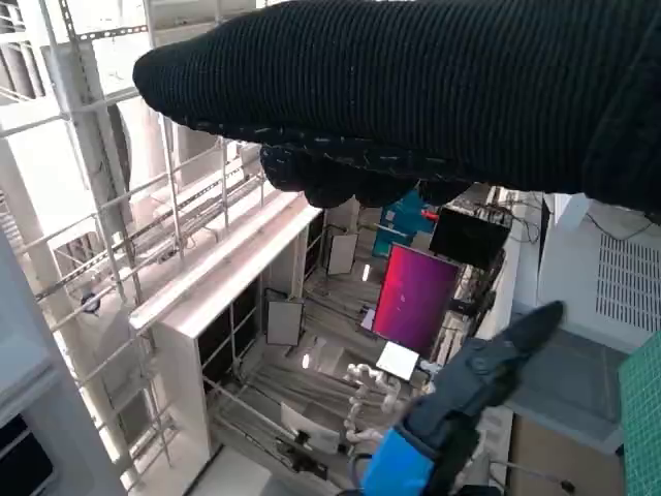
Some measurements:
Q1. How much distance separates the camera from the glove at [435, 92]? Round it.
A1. 0.06 m

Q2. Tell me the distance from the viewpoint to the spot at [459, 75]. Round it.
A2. 0.06 m

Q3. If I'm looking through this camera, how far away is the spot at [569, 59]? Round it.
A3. 0.05 m

